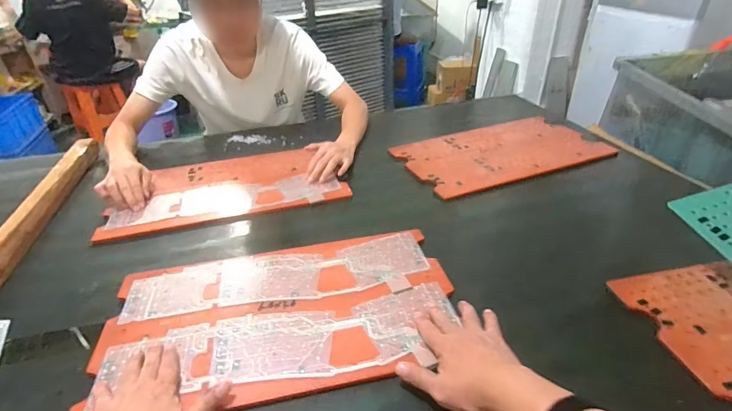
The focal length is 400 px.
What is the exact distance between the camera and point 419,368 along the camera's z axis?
44.4 cm

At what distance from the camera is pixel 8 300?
0.60 metres

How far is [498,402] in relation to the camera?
14.31 inches

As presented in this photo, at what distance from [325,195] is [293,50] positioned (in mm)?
503

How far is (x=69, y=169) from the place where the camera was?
2.959 ft

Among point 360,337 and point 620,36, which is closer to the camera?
point 360,337

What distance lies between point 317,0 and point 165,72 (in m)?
1.22

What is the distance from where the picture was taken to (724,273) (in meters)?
0.58

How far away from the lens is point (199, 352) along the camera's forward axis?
1.624ft

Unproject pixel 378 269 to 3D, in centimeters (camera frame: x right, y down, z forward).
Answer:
(1.9, 9.8, 61.5)

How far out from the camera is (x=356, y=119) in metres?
1.05

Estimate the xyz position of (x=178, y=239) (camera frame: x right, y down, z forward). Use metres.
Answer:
(-0.334, 0.061, 0.718)

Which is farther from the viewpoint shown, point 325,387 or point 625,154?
point 625,154

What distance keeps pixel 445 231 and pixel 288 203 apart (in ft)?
1.01

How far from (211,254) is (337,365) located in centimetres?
32.7

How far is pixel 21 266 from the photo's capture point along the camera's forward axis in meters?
0.66

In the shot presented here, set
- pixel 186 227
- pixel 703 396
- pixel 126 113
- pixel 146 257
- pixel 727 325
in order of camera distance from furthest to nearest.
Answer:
pixel 126 113 > pixel 186 227 > pixel 146 257 > pixel 727 325 > pixel 703 396

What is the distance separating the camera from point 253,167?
92.9cm

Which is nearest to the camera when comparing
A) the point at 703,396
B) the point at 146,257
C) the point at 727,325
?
the point at 703,396

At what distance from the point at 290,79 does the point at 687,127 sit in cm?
100.7

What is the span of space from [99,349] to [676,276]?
0.79 metres

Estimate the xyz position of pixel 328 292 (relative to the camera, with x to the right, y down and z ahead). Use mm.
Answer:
(-54, 125, 579)

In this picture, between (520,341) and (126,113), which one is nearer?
(520,341)
